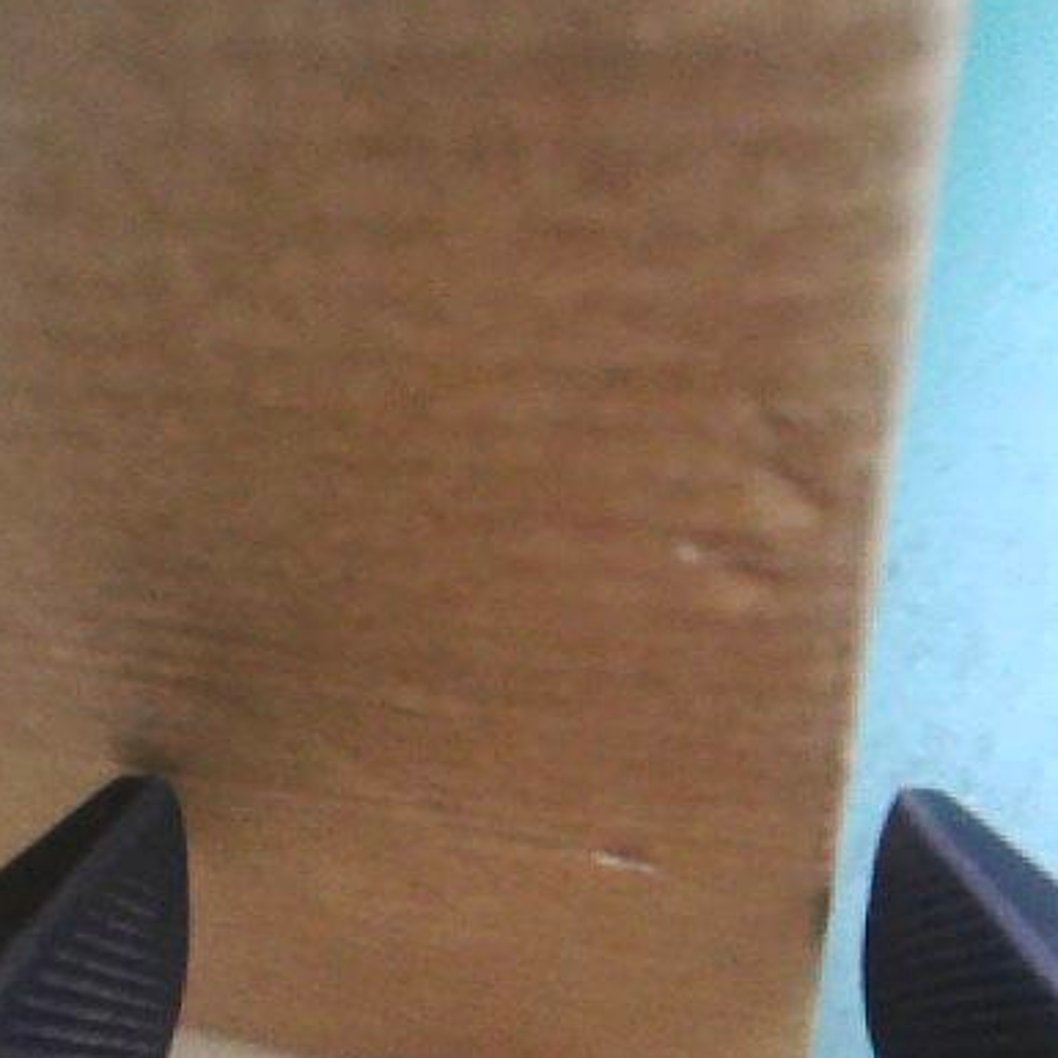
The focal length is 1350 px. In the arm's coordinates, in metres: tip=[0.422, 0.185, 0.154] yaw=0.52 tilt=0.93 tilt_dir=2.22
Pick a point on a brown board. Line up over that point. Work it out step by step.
Brown board: at (306, 372)
Going straight down, the gripper lands at: (528, 878)
Gap right in the image ≈ -0.005 m
Gap up in the image ≈ 0.011 m
Image right, in the arm's axes = (cos(yaw), sin(yaw)) = (cos(0.52), sin(0.52)) = (0.868, 0.497)
Image up, in the arm's axes = (-sin(yaw), cos(yaw)) = (-0.497, 0.868)
Move = gap right · image right + gap up · image up = -0.005 · (0.868, 0.497) + 0.011 · (-0.497, 0.868) = (-0.010, 0.007) m
Target = tip + move = (0.422, 0.185) + (-0.010, 0.007) = (0.412, 0.192) m
Distance to move = √((-0.010)² + 0.007²) = 0.012 m
Already lined up (within 0.02 m)? 0.012 < 0.02, so yes
